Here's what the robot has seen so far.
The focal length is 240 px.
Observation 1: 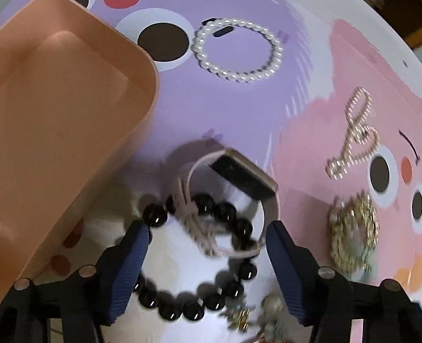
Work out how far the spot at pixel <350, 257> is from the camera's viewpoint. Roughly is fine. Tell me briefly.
Roughly 185 millimetres.
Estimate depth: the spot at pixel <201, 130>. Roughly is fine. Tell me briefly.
Close to 162 millimetres.
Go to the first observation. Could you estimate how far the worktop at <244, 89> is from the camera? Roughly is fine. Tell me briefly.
Roughly 175 millimetres from the viewpoint.
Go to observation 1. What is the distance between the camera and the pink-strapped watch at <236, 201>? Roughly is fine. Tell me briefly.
About 163 millimetres.
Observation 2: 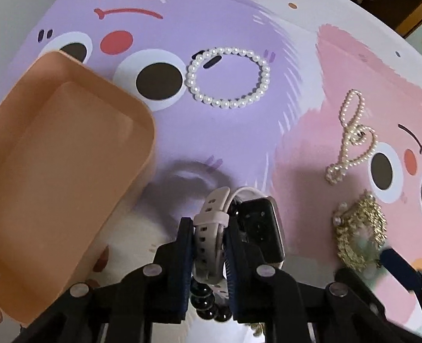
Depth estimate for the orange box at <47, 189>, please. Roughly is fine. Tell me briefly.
Looks like 158 millimetres.
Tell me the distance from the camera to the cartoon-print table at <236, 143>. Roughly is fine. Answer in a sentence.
I'd say 191 millimetres.
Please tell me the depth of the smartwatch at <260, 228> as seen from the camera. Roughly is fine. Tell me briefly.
Estimated at 138 millimetres.
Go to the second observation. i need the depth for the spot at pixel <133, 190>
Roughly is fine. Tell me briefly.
About 142 millimetres from the camera.
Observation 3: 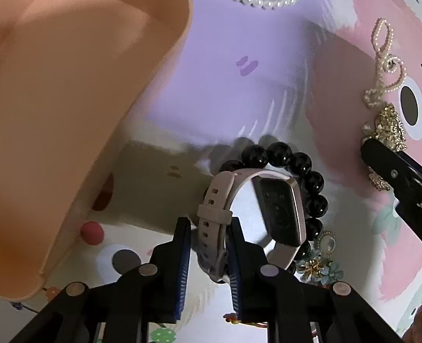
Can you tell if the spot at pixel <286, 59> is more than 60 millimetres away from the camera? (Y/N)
Y
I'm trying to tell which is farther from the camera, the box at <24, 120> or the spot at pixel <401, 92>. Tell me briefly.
Looks like the spot at pixel <401, 92>.
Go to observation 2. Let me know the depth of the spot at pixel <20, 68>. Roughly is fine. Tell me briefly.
Approximately 174 millimetres.
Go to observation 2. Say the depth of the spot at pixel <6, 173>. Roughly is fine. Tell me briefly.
About 152 millimetres from the camera.
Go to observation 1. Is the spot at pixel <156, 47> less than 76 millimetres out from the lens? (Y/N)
N
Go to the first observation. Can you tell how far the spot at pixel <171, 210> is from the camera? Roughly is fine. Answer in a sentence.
I'd estimate 144 millimetres.
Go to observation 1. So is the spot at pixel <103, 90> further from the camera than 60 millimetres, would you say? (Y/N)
Y
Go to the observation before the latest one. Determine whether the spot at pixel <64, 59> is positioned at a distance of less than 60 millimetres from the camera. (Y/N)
N
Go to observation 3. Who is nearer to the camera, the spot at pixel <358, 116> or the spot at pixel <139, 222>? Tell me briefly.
The spot at pixel <139, 222>, it seems.
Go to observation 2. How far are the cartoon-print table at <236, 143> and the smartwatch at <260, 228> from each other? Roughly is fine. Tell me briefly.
Around 78 millimetres.
